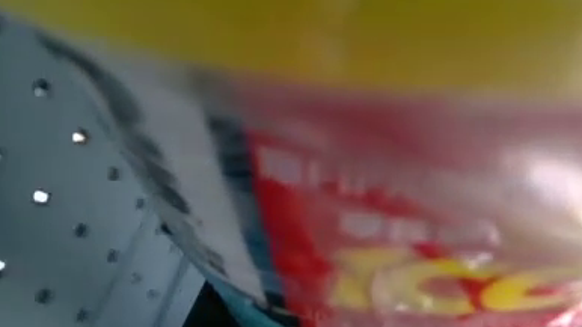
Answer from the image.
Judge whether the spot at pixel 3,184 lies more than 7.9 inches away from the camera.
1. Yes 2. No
2. No
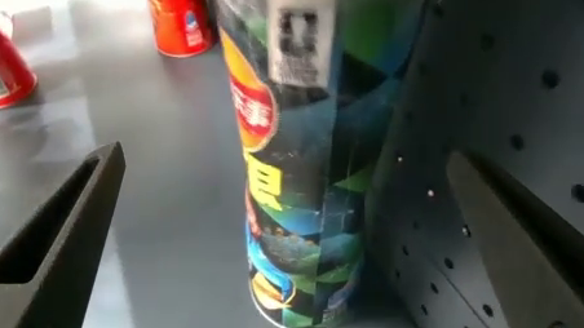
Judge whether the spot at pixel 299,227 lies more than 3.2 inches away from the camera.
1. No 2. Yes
2. Yes
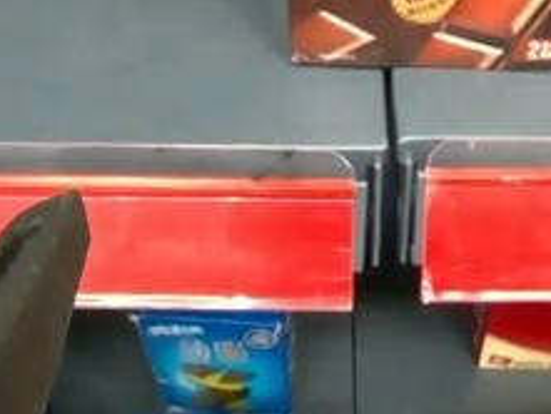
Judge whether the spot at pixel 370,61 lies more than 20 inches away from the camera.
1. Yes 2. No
2. No
